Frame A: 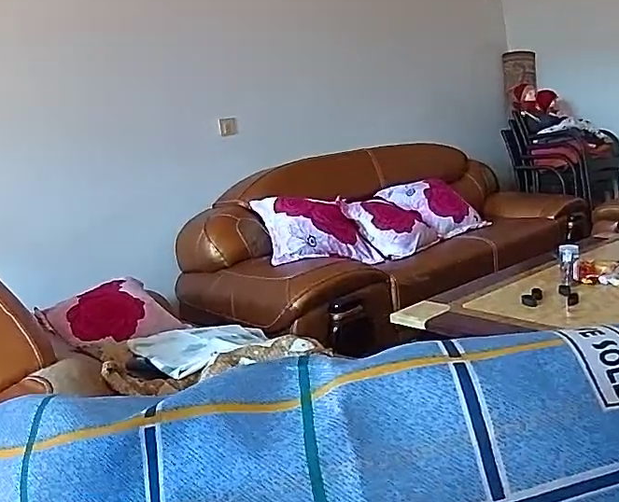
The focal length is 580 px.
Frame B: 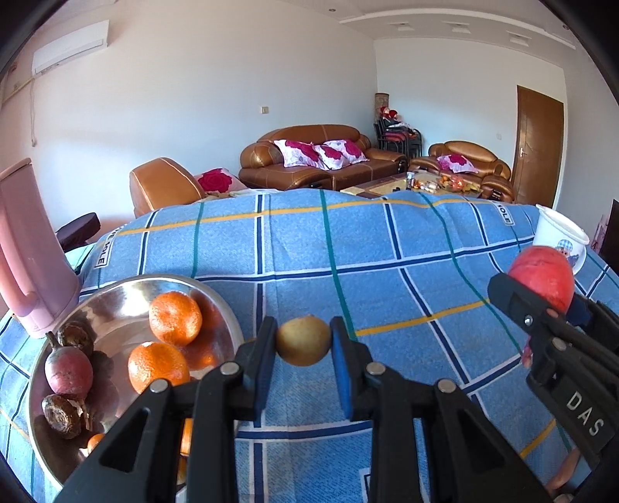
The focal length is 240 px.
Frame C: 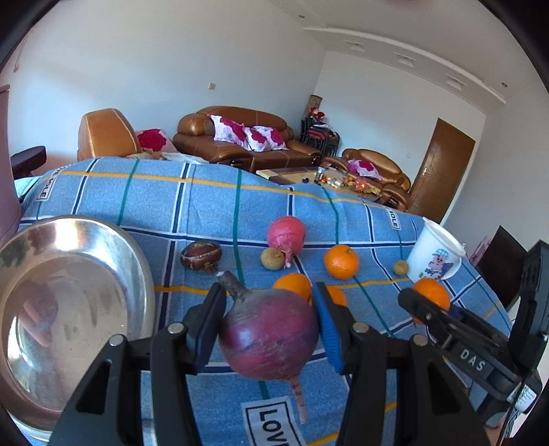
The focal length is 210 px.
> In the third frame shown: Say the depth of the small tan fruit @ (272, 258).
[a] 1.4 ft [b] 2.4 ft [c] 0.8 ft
c
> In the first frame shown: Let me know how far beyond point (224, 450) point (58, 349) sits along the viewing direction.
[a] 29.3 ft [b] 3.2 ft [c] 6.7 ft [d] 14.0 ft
b
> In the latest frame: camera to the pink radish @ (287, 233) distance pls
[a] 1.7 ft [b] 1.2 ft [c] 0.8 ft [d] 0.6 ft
c
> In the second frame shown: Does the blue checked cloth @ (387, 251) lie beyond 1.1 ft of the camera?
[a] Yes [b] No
b
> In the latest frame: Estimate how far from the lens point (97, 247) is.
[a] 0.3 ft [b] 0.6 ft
b
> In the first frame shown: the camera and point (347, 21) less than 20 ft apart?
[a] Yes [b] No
a
